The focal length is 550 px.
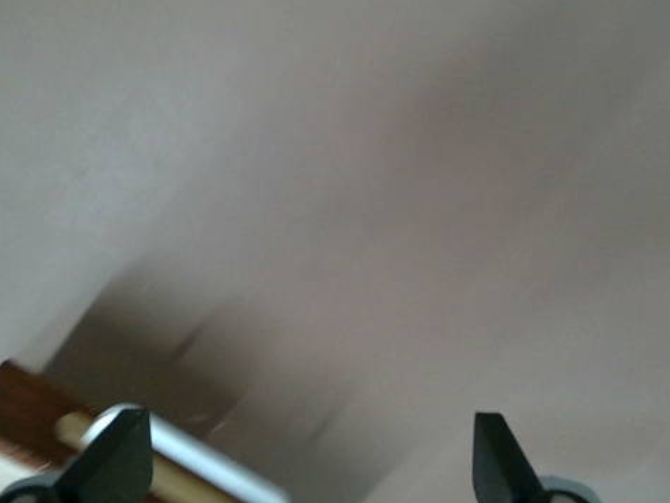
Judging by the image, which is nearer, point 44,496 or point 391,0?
point 44,496

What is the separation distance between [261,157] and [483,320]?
0.28 m

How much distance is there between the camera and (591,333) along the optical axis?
0.57 m

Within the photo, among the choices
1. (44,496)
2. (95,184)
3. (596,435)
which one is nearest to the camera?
(44,496)

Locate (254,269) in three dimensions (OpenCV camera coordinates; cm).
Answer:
(-7.7, 1.7, 53.9)

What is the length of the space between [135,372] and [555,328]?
43.5cm

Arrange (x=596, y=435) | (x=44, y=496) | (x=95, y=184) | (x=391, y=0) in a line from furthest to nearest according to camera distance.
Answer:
(x=596, y=435)
(x=95, y=184)
(x=391, y=0)
(x=44, y=496)

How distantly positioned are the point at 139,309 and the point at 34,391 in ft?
0.44

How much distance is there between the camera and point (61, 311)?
1.781ft

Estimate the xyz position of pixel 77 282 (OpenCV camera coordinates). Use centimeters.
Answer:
(-24.7, 2.9, 53.5)

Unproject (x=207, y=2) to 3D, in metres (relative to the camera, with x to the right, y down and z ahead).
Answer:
(-0.109, -0.214, 0.465)

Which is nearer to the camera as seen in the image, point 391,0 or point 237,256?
point 391,0

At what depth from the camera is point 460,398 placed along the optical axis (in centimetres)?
59.2

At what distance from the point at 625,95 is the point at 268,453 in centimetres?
51.2

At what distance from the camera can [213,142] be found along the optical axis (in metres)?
0.50

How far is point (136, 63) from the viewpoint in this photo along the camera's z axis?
478 millimetres

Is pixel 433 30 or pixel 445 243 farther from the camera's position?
pixel 445 243

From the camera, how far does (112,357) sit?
0.56 m

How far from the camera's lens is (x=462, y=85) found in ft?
1.62

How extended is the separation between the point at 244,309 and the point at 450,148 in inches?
9.98

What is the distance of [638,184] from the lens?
52.8cm

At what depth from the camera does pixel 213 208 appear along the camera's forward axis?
51.9 centimetres

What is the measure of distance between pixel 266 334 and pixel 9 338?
250 mm
